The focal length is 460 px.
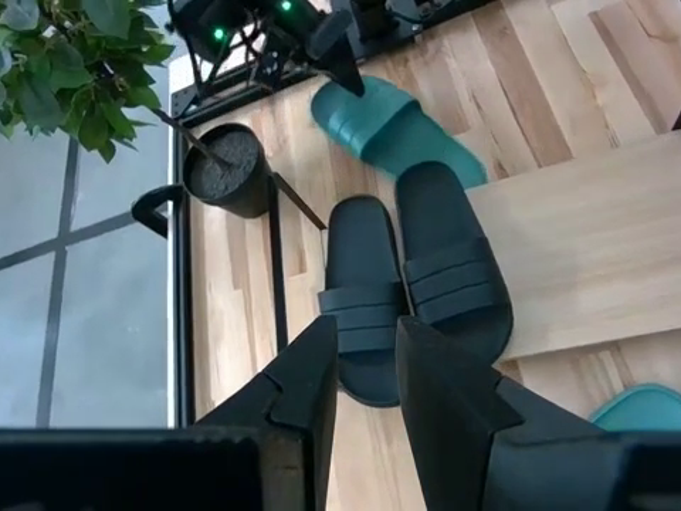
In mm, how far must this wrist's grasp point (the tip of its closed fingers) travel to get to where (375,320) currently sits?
359

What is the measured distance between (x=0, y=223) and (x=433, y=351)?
299.6cm

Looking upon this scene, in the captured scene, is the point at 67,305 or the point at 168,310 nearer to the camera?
the point at 168,310

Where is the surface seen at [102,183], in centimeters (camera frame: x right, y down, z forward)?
(-117.6, -35.5, 224.6)

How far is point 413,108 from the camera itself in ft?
2.076

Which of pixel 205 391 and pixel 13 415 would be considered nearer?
pixel 205 391

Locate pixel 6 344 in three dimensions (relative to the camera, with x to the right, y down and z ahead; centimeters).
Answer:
(-153.5, 40.7, 206.0)

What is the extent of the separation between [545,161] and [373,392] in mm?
351

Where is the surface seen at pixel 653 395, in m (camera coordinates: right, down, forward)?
(0.286, 0.128, 0.420)

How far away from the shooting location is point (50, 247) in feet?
7.243

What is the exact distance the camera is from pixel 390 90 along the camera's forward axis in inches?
24.88

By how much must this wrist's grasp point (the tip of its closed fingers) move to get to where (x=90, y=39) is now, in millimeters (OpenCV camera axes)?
(-209, -194, 254)

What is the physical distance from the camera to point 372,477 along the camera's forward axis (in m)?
0.507

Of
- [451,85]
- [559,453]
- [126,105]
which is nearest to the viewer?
[559,453]

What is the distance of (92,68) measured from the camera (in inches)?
14.88

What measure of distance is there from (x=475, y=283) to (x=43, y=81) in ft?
1.330

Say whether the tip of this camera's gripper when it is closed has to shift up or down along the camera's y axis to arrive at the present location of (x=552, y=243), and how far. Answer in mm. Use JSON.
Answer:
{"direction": "up", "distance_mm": 33}

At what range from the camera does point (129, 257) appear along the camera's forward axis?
199.2 centimetres

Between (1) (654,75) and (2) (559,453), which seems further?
(1) (654,75)

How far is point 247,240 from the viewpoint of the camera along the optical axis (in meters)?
0.688

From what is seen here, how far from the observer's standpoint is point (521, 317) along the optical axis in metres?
0.472

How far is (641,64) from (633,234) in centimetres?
25.5

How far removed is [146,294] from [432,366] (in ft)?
6.481

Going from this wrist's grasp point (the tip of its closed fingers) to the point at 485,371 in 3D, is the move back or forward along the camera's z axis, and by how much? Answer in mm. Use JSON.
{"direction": "back", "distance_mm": 32}

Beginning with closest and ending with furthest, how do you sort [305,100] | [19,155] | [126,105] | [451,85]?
[126,105] → [451,85] → [305,100] → [19,155]

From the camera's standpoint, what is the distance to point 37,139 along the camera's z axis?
102.08 inches

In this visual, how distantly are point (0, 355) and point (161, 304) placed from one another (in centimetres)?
89.6
